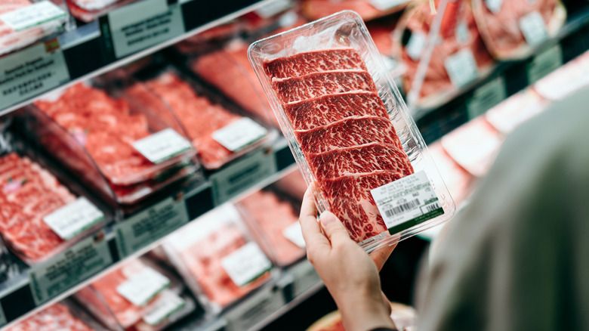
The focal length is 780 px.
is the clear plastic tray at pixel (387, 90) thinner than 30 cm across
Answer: yes
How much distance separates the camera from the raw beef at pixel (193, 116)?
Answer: 118.3 cm
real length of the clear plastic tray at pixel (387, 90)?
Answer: 27.2 cm
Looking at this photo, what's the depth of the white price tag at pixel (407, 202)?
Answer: 81.6 cm
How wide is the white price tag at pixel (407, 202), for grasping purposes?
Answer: 6.2 cm
